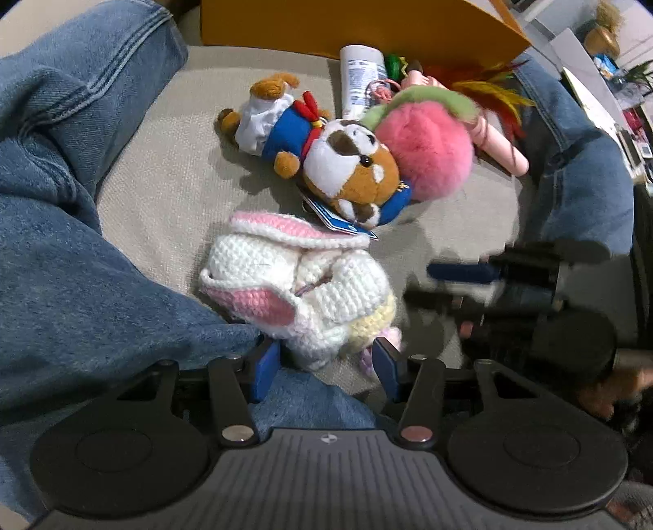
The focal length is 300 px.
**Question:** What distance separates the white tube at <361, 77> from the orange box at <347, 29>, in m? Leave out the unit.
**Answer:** 0.049

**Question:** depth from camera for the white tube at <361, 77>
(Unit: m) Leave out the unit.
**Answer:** 0.210

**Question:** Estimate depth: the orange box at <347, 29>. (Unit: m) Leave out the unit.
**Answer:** 0.194

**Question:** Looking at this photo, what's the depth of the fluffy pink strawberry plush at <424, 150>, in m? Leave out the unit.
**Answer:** 0.179

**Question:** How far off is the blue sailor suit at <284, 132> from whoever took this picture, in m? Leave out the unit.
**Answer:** 0.160

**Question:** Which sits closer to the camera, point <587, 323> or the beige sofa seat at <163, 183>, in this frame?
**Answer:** point <587, 323>

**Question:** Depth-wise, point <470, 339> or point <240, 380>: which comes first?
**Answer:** point <240, 380>

